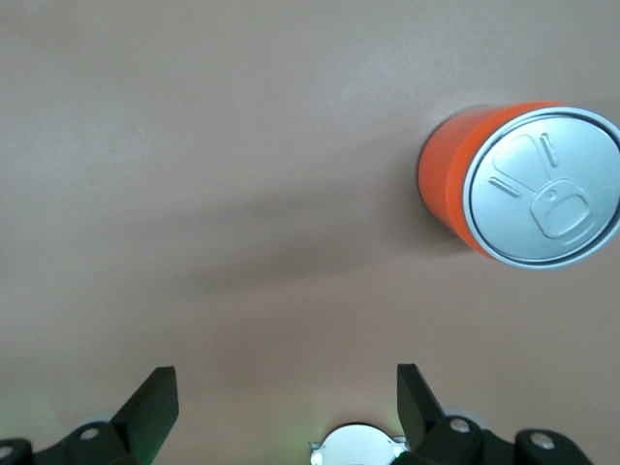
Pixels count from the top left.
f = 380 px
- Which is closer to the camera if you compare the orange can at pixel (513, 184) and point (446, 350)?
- The orange can at pixel (513, 184).
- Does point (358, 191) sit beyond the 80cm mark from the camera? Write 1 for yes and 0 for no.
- 0
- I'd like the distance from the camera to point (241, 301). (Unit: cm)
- 66.4cm.
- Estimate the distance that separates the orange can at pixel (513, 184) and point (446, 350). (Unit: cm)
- 38.2cm.
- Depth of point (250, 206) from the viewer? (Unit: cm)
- 61.5cm.
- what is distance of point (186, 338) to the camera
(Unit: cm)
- 69.6cm.
